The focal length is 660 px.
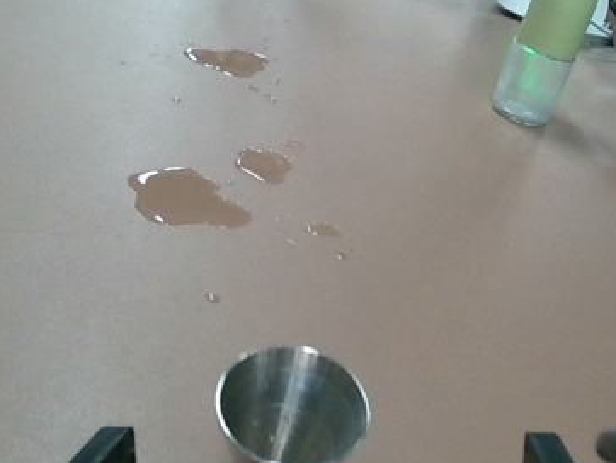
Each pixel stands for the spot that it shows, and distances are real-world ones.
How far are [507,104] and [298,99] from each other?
10.10 inches

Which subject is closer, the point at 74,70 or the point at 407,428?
the point at 407,428

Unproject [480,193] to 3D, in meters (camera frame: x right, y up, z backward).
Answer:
(0.159, 0.035, -0.593)

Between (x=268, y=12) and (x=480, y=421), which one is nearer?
(x=480, y=421)

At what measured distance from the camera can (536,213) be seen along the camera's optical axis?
584 mm

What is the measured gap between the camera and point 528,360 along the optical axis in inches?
16.66

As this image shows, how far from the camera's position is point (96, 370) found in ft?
1.165

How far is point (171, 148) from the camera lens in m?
0.549

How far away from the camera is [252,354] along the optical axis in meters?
0.222

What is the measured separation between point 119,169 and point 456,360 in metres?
0.285

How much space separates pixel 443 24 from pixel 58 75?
62.6 centimetres

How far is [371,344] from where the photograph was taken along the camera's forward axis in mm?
409

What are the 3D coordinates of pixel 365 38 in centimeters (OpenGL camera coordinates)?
(7.8, 26.1, -88.2)

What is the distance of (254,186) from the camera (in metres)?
0.528

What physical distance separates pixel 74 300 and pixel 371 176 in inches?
11.08

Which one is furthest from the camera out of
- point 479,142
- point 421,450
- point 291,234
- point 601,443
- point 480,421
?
point 479,142

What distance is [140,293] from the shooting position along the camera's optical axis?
0.407m
